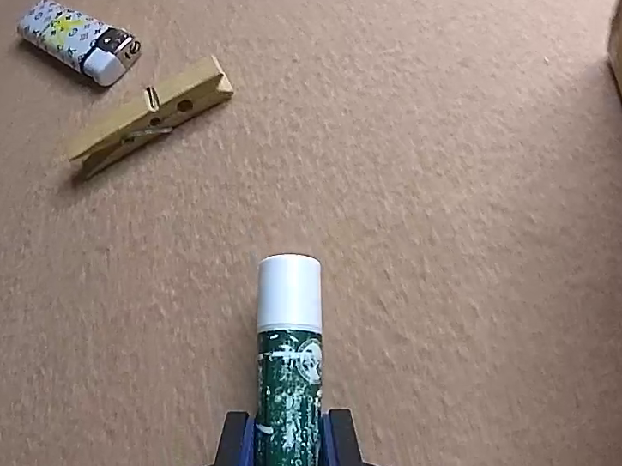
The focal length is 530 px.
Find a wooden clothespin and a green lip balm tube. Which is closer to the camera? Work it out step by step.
Wooden clothespin: pixel (190, 92), depth ≈ 16.1 cm
Green lip balm tube: pixel (291, 278), depth ≈ 11.8 cm
Compare the depths: 11.8 < 16.1
Closer to the camera: green lip balm tube
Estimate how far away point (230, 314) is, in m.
0.146
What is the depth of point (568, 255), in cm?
12.6
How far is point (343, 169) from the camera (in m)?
0.151
